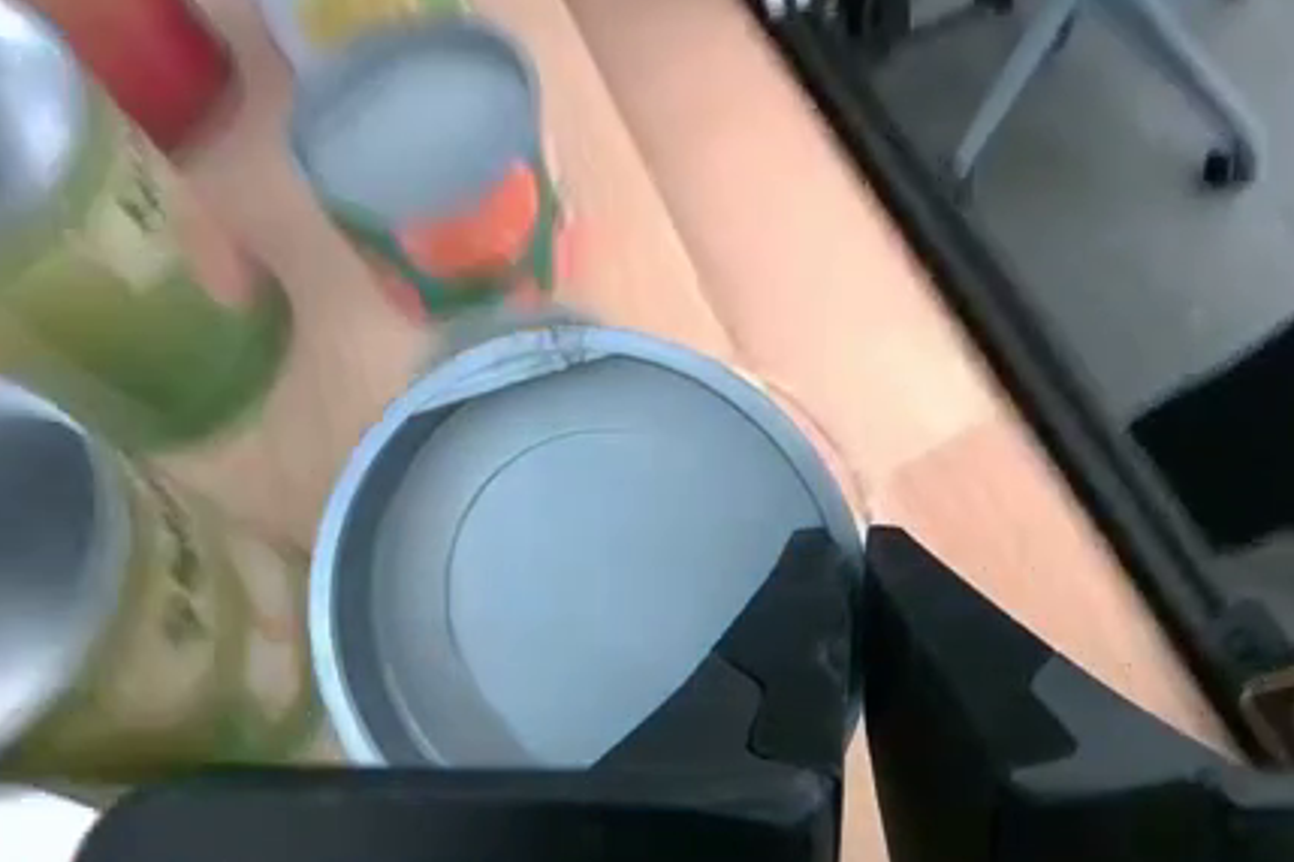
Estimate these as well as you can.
How much distance separates the camera from the stray can at column 414, row 113?
1: 0.414 metres
2: 0.239 metres
Answer: 2
Set the gripper width for the stray can at column 414, row 113: how wide is it?
1: 0.031 metres
2: 0.054 metres
Answer: 2
